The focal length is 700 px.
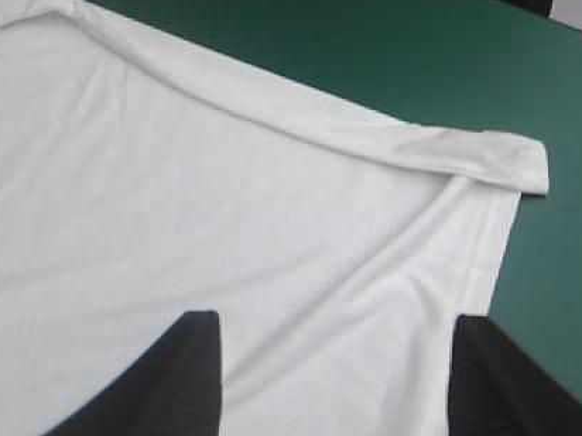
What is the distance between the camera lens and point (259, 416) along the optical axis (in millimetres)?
443

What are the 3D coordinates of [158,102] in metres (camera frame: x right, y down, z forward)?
(-0.105, -0.093, 0.559)

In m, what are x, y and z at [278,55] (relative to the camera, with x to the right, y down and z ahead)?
(-0.010, -0.138, 0.587)

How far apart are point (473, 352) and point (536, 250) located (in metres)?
0.422

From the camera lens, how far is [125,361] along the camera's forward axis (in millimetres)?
462

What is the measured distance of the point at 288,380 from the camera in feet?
1.489

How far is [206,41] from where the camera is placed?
1.949 feet

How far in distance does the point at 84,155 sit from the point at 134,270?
0.104 metres

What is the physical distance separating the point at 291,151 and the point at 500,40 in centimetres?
21.7

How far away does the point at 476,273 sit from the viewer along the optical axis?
48.9 centimetres

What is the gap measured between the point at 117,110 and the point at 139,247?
122 mm

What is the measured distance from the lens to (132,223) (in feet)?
1.663

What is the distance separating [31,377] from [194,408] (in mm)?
390

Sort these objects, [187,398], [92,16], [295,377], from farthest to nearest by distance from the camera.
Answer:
[92,16] > [295,377] > [187,398]

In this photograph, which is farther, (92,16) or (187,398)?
(92,16)

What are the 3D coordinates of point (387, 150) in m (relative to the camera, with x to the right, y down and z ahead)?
(0.075, -0.053, 0.538)

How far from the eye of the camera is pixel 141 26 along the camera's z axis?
0.596m

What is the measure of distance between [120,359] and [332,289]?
0.144 metres

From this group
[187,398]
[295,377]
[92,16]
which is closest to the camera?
[187,398]

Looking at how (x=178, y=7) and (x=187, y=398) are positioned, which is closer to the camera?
(x=187, y=398)

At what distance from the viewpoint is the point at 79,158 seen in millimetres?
531

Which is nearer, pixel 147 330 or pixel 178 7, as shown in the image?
pixel 147 330

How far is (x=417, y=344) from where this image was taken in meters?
0.460
